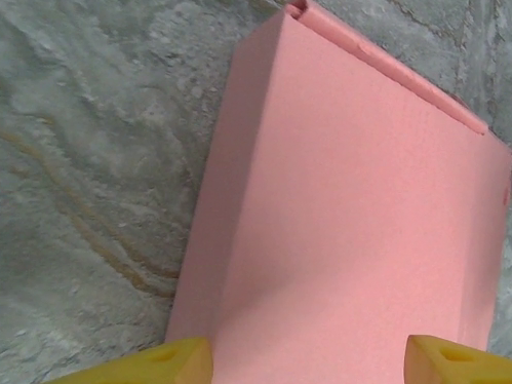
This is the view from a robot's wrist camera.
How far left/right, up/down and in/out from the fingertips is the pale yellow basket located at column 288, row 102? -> This photo doesn't show any pale yellow basket.
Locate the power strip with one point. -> I don't see a power strip.
